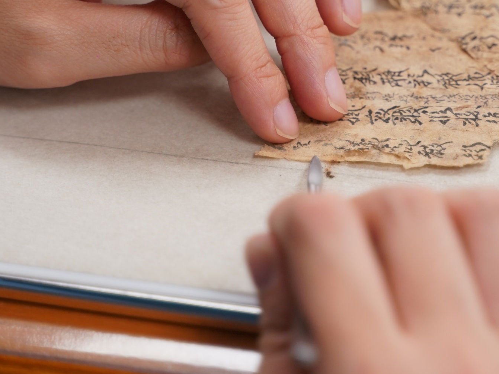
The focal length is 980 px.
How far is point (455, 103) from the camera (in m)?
0.357
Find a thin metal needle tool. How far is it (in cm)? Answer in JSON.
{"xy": [300, 325], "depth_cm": 24.7}
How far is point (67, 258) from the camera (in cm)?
30.7
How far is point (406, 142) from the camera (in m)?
0.342
